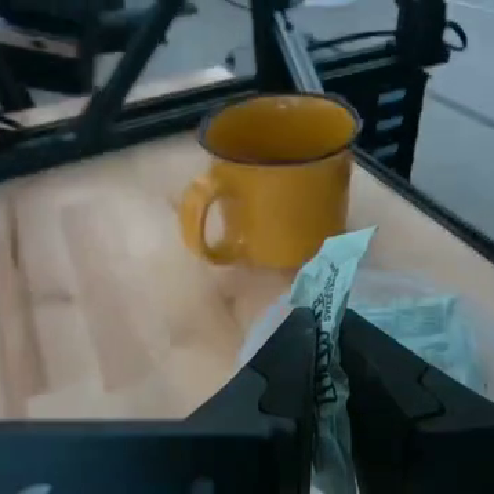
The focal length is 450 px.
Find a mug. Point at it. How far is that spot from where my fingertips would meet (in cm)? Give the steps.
Where the fingertips would meet: at (325, 328), depth ≈ 11.0 cm
Mug: at (278, 137), depth ≈ 34.6 cm
Ahead = object depth - fingertip depth = 34.6 - 11.0 = 23.6 cm
Right of the fingertips ≈ -1.5 cm
Down from the fingertips ≈ -10.6 cm
Straight-line distance = √(ahead² + right² + down²) = √(23.6² + (-1.5)² + (-10.6)²) = 25.9 cm
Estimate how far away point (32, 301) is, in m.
0.317
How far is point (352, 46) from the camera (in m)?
0.627
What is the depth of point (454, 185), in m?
1.732
